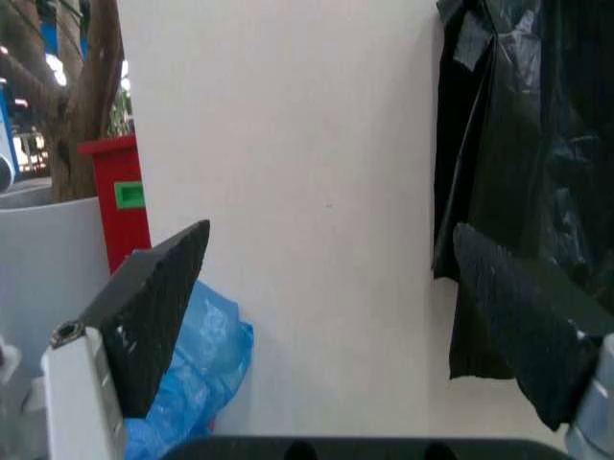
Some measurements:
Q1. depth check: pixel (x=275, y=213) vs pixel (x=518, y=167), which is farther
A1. Pixel (x=275, y=213)

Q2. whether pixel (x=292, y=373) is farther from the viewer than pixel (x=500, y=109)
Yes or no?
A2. Yes

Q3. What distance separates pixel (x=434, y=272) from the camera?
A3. Approximately 457 millimeters

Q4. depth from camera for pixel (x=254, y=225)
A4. Approximately 472 millimeters

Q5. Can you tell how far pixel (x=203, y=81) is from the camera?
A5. Approximately 430 millimeters

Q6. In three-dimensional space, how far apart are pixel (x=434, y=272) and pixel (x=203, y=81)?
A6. Approximately 387 millimeters

